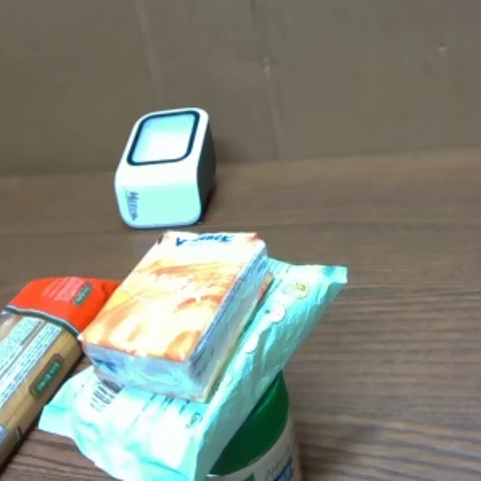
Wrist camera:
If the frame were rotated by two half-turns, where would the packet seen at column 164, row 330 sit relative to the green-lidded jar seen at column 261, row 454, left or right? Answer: left
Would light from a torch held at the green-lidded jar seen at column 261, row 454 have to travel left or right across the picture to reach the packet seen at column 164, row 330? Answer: left
